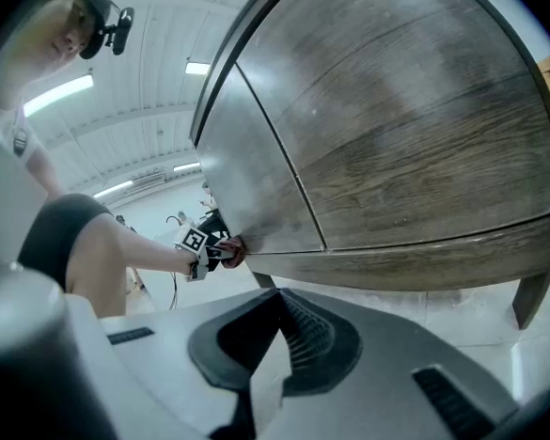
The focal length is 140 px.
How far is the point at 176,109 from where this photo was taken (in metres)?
1.97

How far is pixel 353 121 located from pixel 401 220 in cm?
13.9

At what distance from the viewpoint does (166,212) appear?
12.832ft

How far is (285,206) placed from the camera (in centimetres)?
28.7

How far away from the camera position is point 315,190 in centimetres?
22.3

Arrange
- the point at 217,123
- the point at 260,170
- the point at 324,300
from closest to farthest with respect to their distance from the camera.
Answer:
1. the point at 324,300
2. the point at 260,170
3. the point at 217,123

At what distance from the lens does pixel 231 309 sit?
7.4cm

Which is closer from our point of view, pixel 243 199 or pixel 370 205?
pixel 370 205

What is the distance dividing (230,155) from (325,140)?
0.27 m

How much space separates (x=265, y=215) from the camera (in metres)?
0.35

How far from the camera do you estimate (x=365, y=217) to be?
0.18m

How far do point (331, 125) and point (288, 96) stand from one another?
92 mm

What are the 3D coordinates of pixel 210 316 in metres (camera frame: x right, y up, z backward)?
(-0.036, -0.052, -0.065)

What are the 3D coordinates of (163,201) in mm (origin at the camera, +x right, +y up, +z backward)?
(-3534, 577, -3851)

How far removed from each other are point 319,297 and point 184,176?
5.50 metres

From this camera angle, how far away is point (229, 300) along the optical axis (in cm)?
8.6

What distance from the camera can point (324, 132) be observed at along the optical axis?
173 millimetres

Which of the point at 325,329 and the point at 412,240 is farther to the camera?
the point at 412,240

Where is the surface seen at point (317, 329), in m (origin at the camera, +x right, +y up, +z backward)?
(0.023, -0.061, -0.066)

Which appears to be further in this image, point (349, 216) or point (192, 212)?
point (192, 212)

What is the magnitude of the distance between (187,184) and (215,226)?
346.6 cm

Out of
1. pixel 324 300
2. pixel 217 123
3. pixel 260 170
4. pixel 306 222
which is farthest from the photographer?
pixel 217 123

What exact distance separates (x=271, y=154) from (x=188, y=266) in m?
0.38
